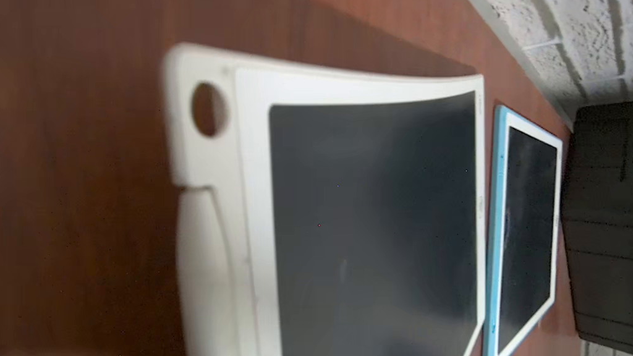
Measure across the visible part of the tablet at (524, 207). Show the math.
Real span ≈ 18.5 cm
Edges: (517, 346), (529, 121)
Apparent span = √((529 − 517)² + (346 − 121)²) = 225 px
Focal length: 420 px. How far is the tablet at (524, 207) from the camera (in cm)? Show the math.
Depth = focal length × real span ÷ apparent span = 420 × 18.5 ÷ 225 = 34.5 cm
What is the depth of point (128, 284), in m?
0.09
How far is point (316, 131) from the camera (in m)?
0.12
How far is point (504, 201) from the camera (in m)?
0.31
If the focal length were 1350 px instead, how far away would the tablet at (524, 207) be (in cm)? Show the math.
Depth = focal length × real span ÷ apparent span = 1350 × 18.5 ÷ 225 = 111.0 cm
